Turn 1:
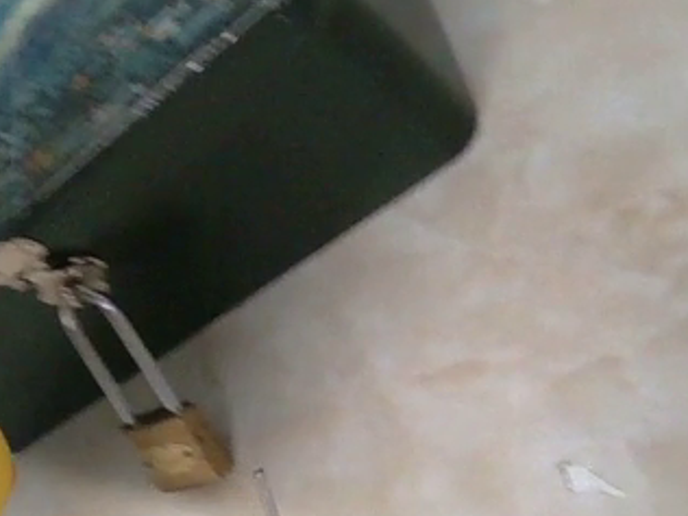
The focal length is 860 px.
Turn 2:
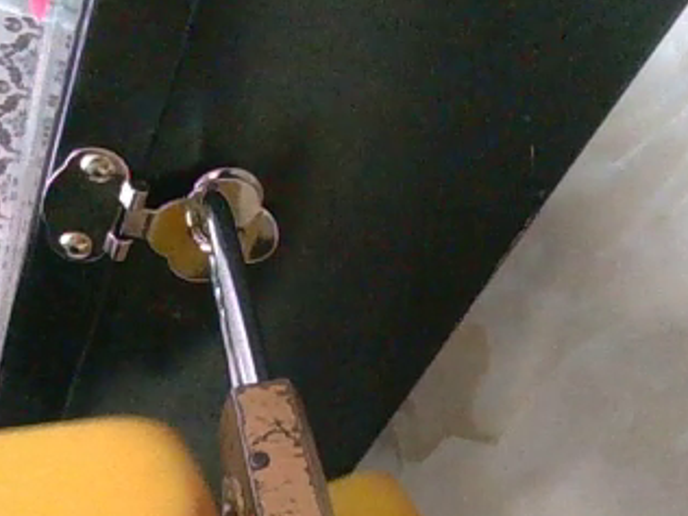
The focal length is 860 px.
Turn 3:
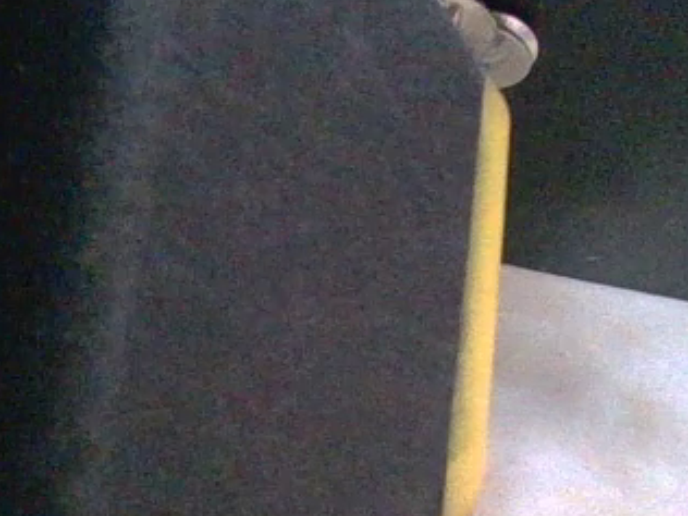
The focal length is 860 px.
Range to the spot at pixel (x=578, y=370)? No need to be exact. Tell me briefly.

The spot at pixel (x=578, y=370) sits about 15 centimeters away.

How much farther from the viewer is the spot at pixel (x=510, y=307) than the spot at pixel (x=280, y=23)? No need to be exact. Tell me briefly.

About 11 centimeters further away.

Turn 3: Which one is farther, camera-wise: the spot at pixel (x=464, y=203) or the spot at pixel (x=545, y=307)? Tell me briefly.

The spot at pixel (x=545, y=307), by depth.

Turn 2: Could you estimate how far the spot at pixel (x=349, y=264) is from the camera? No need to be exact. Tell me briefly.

That's 16 centimeters.

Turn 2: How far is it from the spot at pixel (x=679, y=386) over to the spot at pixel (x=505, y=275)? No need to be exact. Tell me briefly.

Looks like 5 centimeters.

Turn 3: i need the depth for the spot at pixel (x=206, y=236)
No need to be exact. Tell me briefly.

Approximately 4 centimeters.

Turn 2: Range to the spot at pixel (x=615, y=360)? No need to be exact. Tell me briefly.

Maybe 13 centimeters.

